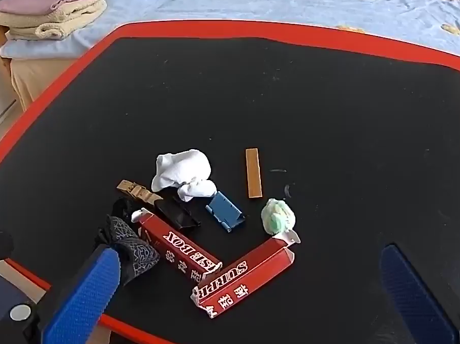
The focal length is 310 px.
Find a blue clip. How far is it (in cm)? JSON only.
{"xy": [226, 214], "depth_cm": 26.4}
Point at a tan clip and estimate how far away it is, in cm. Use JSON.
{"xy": [125, 186], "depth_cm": 29.7}
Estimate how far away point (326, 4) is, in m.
0.757
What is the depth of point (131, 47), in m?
0.515
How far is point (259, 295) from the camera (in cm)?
22.3
